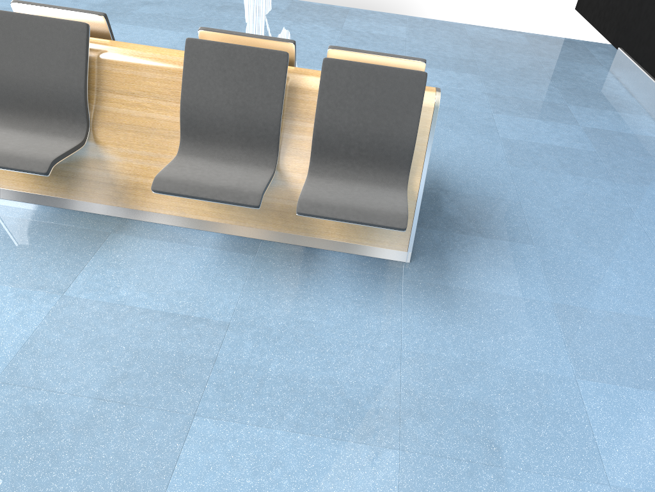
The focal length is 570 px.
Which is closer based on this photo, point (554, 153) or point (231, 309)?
point (231, 309)

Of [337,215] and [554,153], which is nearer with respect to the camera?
[337,215]

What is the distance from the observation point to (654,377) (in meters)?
2.43

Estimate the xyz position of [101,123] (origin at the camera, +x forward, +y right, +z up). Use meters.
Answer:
(2.85, -1.14, 0.61)

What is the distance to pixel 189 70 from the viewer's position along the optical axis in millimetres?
2688

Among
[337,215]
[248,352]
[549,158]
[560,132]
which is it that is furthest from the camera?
[560,132]

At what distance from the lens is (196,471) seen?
1.85 metres

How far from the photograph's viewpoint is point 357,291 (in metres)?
2.68

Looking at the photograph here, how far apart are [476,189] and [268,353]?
1967 millimetres

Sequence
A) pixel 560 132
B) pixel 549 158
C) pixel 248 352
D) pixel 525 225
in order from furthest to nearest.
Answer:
pixel 560 132
pixel 549 158
pixel 525 225
pixel 248 352

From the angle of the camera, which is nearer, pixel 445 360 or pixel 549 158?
pixel 445 360

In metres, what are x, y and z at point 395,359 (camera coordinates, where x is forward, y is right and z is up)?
(2.35, 0.28, -0.47)

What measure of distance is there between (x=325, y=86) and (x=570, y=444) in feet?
5.99

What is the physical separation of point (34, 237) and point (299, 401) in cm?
159

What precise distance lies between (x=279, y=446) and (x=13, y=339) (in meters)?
1.15

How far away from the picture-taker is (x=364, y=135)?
8.86 feet

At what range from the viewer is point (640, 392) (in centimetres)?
235

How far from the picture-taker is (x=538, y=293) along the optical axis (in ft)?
9.26

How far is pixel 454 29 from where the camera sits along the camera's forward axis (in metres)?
6.98

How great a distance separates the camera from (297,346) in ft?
7.72

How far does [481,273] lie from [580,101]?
319 centimetres

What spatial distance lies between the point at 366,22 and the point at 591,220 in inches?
171

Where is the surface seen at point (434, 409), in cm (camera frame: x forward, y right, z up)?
(216, 41, -62)
